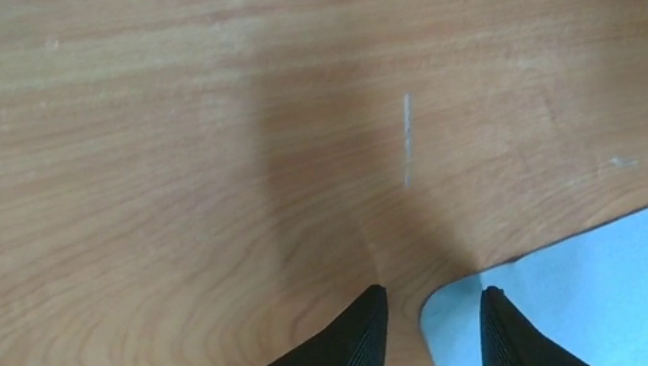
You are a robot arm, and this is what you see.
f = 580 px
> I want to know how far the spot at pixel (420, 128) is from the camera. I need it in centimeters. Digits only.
13.6
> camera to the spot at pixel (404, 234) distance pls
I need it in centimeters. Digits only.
14.5
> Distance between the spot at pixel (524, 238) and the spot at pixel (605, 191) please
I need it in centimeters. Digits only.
2.4
